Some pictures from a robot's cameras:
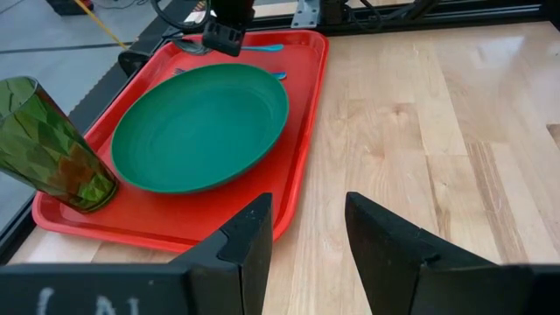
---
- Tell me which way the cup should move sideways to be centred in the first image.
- Right
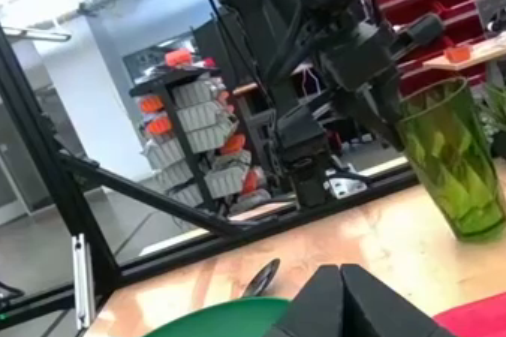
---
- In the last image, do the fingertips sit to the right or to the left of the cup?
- Left
